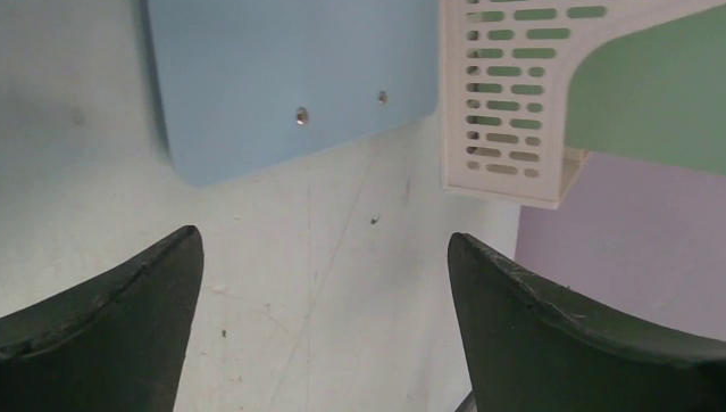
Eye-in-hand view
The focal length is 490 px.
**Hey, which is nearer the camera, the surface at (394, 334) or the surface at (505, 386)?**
The surface at (505, 386)

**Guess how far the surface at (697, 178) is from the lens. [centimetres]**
57.8 centimetres

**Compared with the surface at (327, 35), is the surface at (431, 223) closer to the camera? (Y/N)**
N

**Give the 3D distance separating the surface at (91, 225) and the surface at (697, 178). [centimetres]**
63.1 centimetres

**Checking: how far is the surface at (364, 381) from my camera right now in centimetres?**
35.1 centimetres

